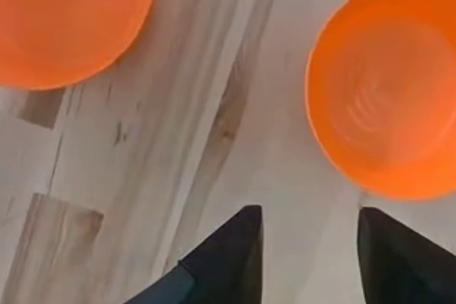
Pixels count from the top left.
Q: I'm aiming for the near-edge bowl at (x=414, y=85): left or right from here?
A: right
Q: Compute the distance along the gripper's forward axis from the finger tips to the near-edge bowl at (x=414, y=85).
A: 189 mm
